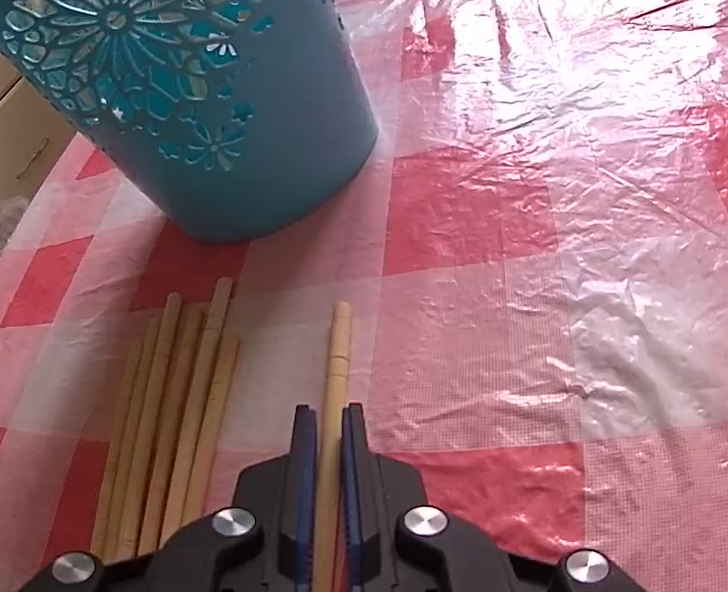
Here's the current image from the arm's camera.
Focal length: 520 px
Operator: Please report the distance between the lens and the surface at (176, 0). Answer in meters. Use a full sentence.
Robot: The surface at (176, 0) has a depth from the camera of 0.117m.
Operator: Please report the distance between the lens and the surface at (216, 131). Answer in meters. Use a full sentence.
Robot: The surface at (216, 131) has a depth from the camera of 0.154m.
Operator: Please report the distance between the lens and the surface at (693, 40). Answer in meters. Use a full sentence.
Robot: The surface at (693, 40) has a depth from the camera of 0.170m.
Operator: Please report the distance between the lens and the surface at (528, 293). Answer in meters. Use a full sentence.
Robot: The surface at (528, 293) has a depth from the camera of 0.137m.
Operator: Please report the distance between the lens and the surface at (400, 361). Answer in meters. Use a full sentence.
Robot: The surface at (400, 361) has a depth from the camera of 0.140m.
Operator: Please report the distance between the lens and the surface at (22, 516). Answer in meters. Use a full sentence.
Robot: The surface at (22, 516) has a depth from the camera of 0.151m.
